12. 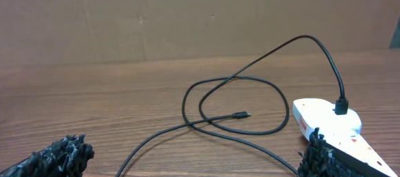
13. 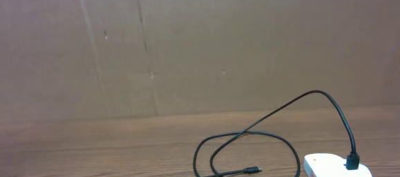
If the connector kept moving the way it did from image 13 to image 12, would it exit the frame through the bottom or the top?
the top

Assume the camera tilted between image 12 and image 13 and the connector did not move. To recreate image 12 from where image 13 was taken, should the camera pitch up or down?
down

